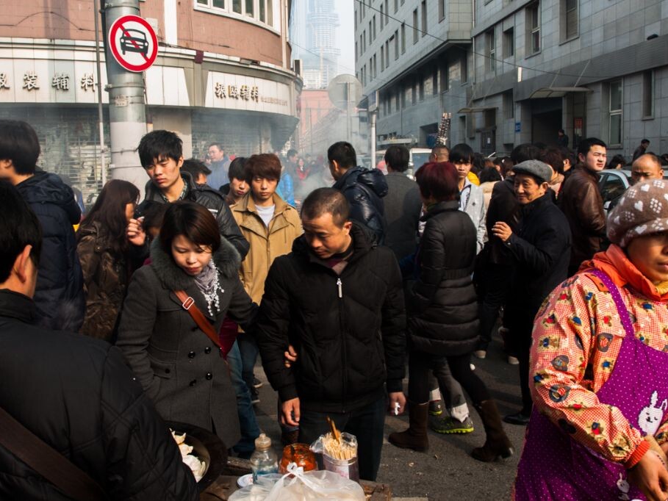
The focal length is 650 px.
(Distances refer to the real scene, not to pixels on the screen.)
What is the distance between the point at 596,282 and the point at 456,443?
294cm

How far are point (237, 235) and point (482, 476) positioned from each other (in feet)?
7.32

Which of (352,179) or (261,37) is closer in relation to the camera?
(352,179)

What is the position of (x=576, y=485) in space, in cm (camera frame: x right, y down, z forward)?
(78, 76, 209)

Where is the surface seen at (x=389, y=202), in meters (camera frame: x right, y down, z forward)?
(0.54, -0.46, 6.21)

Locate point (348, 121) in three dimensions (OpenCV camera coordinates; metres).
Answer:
(0.30, -2.58, 12.97)

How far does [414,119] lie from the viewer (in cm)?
4313

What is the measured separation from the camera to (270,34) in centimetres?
1771

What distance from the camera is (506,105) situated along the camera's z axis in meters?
27.5

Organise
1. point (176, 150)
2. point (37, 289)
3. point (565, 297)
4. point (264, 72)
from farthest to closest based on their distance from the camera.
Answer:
1. point (264, 72)
2. point (176, 150)
3. point (37, 289)
4. point (565, 297)

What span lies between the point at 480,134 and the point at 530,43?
19.7ft

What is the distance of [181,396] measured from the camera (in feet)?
10.5

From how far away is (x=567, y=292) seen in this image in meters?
2.10

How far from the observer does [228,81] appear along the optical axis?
15.9 metres

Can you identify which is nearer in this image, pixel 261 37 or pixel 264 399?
pixel 264 399

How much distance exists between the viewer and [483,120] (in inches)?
1180

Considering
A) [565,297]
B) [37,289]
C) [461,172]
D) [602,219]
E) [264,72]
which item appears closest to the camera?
[565,297]

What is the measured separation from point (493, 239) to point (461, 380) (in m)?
1.47

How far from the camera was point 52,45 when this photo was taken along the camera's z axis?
13297 mm

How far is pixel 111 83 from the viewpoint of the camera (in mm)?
6387

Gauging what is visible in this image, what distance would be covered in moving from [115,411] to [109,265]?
2641 millimetres

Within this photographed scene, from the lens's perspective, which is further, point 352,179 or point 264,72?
point 264,72

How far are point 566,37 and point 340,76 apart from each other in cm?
1290
